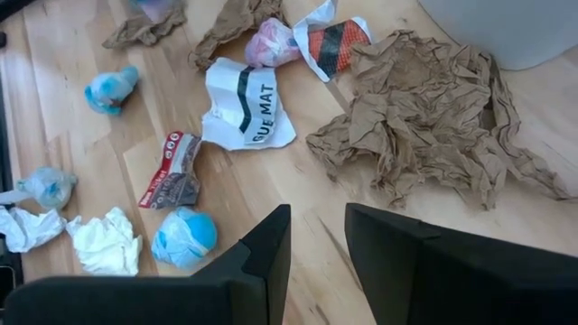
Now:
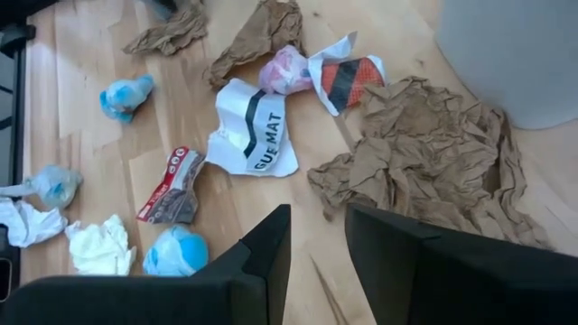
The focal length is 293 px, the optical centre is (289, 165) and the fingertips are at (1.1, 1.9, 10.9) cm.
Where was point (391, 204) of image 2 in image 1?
[394, 154]
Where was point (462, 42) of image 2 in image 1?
out of view
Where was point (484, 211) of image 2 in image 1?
[484, 148]
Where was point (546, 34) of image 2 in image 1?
out of view
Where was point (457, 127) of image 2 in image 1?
[448, 73]
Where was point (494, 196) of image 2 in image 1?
[492, 134]
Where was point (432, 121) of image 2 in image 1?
[422, 73]
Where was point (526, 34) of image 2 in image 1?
out of view
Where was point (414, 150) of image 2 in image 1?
[409, 102]
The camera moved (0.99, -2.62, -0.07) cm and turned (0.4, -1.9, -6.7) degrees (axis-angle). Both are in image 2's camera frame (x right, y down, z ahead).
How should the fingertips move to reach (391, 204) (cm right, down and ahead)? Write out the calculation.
Same point in image 1: (394, 154)
Lens distortion: small
Corrected for the turn = (394, 154) rotated by (-0.4, 1.9, 6.7) degrees = (406, 169)
Parallax in y = 169 - 204 = -35 px
Pixels from centre = 169 - 165 = 4 px
Depth = (focal length * move down - pixels from centre * move ahead) / parallax = (293 * (-2.62) - 4 * (-0.07)) / (-35) = (-767.66 - (-0.28)) / (-35) = -767.38 / (-35) = 21.9 cm
Right of the camera = (x - centre x) * depth / focal length = (391 - 289) * 21.9 / 293 = 7.6 cm
Down from the camera = (y - centre y) * depth / focal length = (204 - 165) * 21.9 / 293 = 2.9 cm
From the fingertips = (right, down, depth) - fingertips = (7.6, 2.9, 21.9) - (1.1, 1.9, 10.9) = (6.5, 1.0, 11.0) cm
Would closing now pinch that exact spot? no
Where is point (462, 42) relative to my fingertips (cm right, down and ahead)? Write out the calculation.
Same point in image 1: out of view, so can't triangulate
Estimated depth: about 24.9 cm
Right of the camera = (x - centre x) * depth / focal length = (462 - 289) * 24.9 / 293 = 14.7 cm
Down from the camera = (y - centre y) * depth / focal length = (42 - 165) * 24.9 / 293 = -10.5 cm
From the fingertips = (right, down, depth) - fingertips = (14.7, -10.5, 24.9) - (1.1, 1.9, 10.9) = (13.6, -12.4, 14.0) cm
Would closing now pinch that exact spot? no
